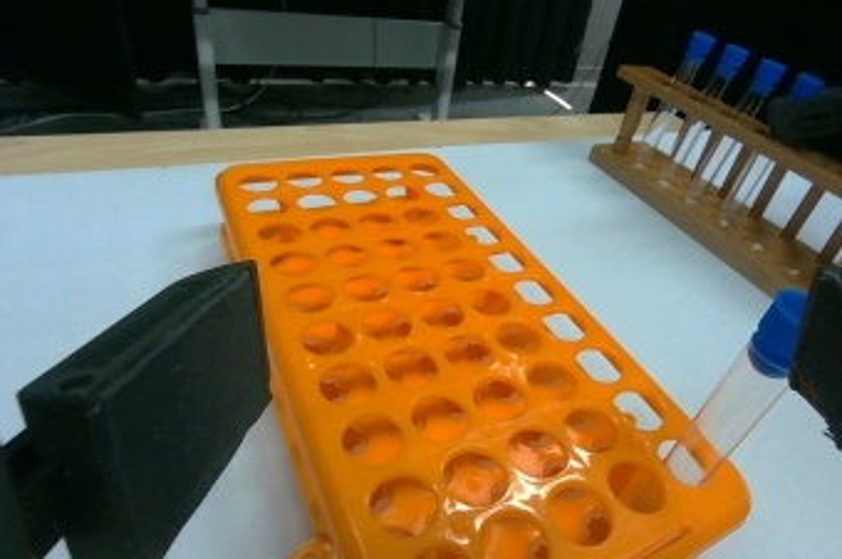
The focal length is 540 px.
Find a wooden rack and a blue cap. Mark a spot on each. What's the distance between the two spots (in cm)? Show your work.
Wooden rack: pixel (761, 248), depth ≈ 38.3 cm
Blue cap: pixel (773, 340), depth ≈ 13.4 cm
Offset in the image plane ≈ 13.2 cm
Depth offset = 38.3 − 13.4 = 24.9 cm
Straight-line distance = √(offset in the image plane² + depth offset²) = √(13.2² + 24.9²) = 28.2 cm
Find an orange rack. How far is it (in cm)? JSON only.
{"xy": [484, 429], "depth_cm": 17.0}
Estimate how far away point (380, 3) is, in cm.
201.0
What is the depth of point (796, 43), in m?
1.067
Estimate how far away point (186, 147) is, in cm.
41.4
